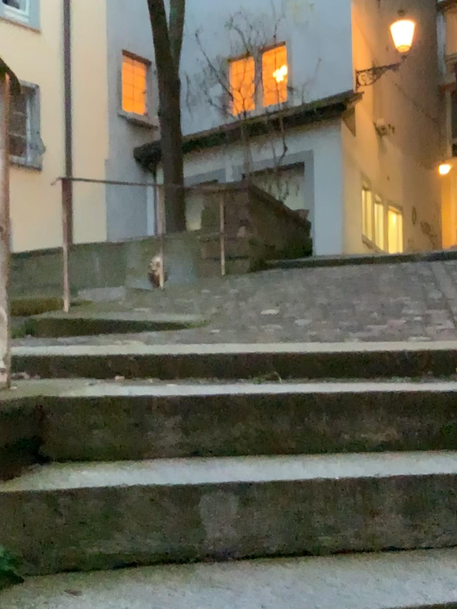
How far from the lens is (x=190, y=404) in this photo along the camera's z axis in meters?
1.99

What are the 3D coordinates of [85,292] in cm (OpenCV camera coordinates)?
(-88, -7, 459)

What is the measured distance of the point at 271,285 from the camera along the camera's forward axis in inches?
181

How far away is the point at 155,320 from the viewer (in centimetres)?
389

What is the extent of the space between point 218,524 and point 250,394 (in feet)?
1.47

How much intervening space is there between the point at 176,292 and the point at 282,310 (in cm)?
95

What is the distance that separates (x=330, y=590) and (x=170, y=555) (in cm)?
37

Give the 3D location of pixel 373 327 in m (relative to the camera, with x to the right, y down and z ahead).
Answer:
(0.62, 0.10, 3.23)

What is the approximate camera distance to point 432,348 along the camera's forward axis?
273 cm

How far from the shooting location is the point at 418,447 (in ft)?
6.48

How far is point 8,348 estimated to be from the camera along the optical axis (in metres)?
2.39

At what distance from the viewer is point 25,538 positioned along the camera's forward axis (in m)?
1.50

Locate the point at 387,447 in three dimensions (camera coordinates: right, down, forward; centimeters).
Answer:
(42, 37, 197)

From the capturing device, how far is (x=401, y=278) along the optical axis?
15.0 ft

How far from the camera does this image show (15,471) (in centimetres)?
163
